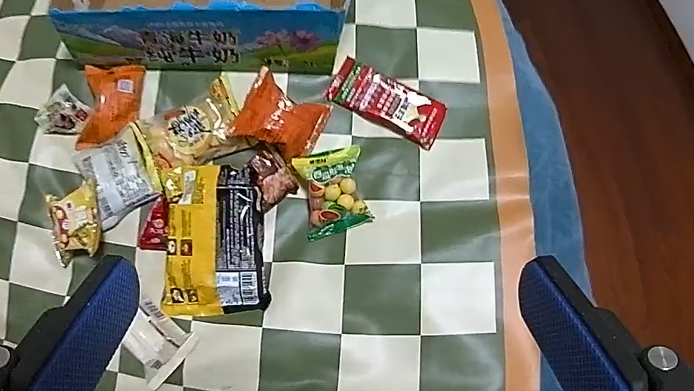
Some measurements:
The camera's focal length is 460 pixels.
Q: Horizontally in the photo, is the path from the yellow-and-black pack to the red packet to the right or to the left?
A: Right
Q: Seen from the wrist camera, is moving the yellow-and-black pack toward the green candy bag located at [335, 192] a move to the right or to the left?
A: Right
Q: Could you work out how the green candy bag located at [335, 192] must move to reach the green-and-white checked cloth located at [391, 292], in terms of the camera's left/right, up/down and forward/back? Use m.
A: Right 0.057 meters, down 0.099 meters, back 0.047 meters
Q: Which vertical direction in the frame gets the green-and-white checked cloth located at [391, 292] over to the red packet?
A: Up
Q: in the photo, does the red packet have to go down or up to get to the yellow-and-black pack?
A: Down
